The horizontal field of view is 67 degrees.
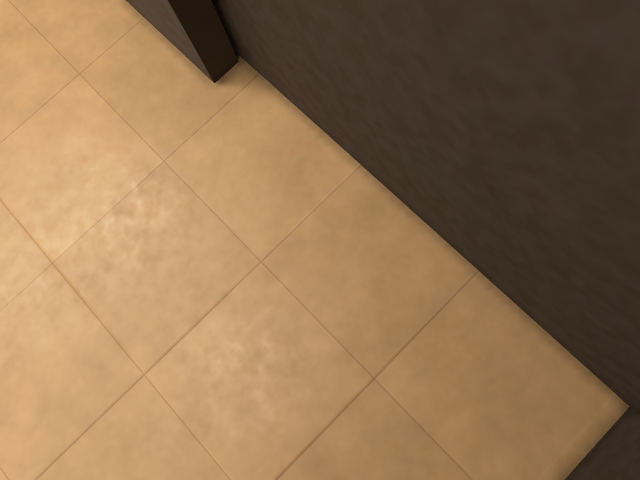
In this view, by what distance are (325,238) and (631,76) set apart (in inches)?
46.41

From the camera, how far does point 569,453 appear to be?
1458 millimetres

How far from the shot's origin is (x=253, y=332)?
1636 mm

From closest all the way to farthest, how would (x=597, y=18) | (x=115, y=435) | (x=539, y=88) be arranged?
1. (x=597, y=18)
2. (x=539, y=88)
3. (x=115, y=435)

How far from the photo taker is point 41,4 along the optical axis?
2046 millimetres

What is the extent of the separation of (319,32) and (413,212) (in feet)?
2.403

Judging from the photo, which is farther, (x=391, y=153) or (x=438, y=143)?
(x=391, y=153)

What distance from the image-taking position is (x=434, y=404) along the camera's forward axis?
152.7 centimetres

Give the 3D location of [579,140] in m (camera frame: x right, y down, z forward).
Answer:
(0.399, -0.153, 0.739)

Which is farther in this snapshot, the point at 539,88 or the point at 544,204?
the point at 544,204

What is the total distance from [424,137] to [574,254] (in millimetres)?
423

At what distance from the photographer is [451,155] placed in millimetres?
1117

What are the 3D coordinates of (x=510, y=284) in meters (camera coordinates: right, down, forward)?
(0.583, 0.136, 1.471)

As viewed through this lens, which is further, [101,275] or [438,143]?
[101,275]

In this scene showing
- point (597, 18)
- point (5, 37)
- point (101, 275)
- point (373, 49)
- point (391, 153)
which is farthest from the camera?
point (5, 37)

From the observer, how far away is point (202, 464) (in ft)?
5.094

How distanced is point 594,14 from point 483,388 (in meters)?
1.230

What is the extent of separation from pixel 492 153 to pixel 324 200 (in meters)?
0.823

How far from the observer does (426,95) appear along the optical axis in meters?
0.996

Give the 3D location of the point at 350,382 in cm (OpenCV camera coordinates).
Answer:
(9.9, 46.5, 156.7)

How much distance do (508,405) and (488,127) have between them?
0.983 meters

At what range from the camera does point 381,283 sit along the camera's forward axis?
163.2 centimetres

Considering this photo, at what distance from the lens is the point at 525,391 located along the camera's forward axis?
1510mm
